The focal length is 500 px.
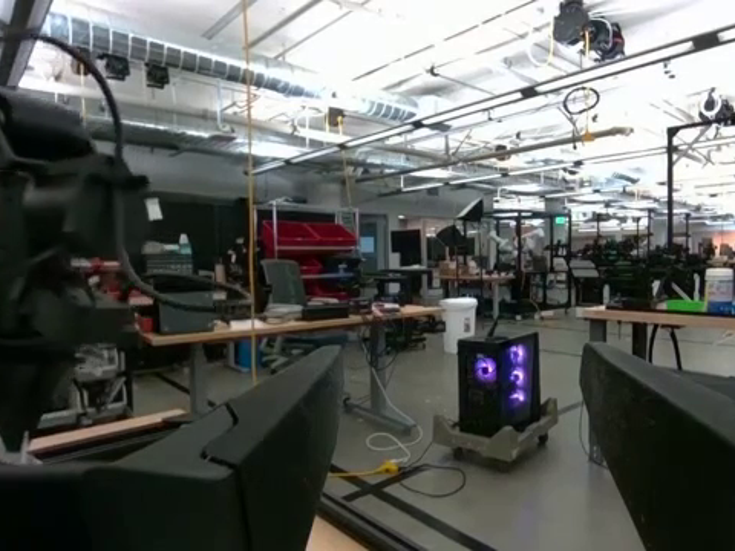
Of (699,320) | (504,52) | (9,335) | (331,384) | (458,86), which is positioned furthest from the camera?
(458,86)

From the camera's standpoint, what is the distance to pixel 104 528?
0.126 ft

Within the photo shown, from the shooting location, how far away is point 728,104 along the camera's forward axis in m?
3.781

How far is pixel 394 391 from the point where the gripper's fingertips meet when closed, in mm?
3397

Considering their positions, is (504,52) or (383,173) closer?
(504,52)

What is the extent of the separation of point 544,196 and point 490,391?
3.003 metres

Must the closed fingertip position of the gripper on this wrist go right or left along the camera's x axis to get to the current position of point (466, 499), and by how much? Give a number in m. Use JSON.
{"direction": "right", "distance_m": 0.380}

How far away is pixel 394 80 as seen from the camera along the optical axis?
4192 mm

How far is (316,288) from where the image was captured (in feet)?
12.160

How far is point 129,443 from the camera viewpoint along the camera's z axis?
2.355 ft

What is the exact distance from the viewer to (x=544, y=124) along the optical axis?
4.616 meters

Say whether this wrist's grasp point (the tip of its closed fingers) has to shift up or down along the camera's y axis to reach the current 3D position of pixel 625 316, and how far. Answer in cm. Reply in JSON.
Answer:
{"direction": "down", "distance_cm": 13.1}

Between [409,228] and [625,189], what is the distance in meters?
2.110

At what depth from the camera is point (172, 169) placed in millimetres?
4653

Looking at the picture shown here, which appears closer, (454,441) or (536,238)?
(454,441)

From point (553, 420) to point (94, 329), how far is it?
8.204 feet

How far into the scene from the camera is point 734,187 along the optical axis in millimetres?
3795

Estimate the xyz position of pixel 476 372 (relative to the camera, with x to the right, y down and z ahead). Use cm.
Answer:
(54.2, 47.9, 239.7)

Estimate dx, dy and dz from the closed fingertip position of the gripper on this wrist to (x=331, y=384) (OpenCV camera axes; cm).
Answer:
(-2.7, 0.2, -1.3)

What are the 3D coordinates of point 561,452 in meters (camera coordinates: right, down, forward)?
(0.941, 0.860, 2.317)

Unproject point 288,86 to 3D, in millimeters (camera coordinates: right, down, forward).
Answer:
(-590, -1435, 3821)

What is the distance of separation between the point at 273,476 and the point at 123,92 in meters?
4.567

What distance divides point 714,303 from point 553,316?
3039 millimetres

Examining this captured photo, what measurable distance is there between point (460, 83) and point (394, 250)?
162.3cm

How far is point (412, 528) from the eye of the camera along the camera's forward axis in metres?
1.777

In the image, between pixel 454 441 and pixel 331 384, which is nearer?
pixel 331 384

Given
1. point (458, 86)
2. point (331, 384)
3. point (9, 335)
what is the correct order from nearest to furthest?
point (331, 384) → point (9, 335) → point (458, 86)
